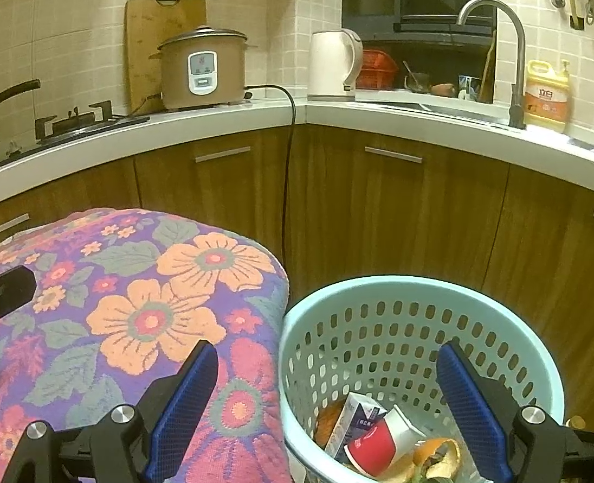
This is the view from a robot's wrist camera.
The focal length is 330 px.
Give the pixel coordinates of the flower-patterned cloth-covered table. <151, 321>
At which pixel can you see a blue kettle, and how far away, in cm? not visible
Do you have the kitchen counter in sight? yep
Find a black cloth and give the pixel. not in view
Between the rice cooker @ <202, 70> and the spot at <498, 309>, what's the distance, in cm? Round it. 88
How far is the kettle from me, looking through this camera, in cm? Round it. 92
